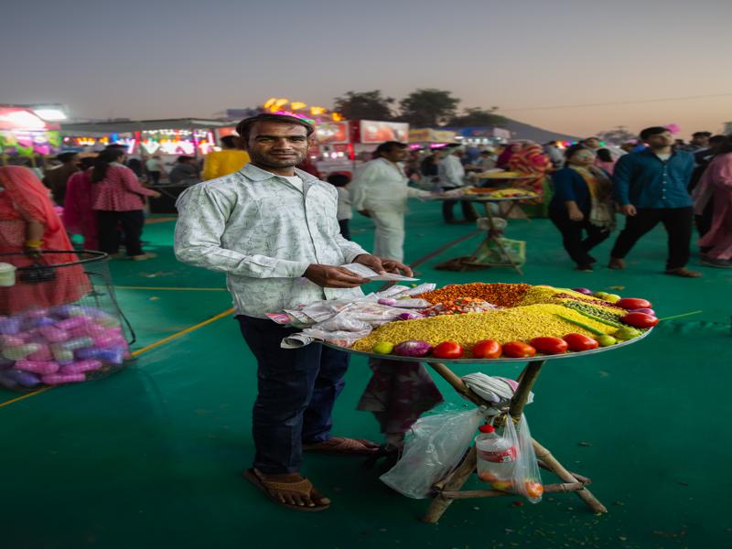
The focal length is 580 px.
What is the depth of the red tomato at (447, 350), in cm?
173.9
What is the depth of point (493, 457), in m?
2.162
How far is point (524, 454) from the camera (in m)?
2.168
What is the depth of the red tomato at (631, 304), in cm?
220.1
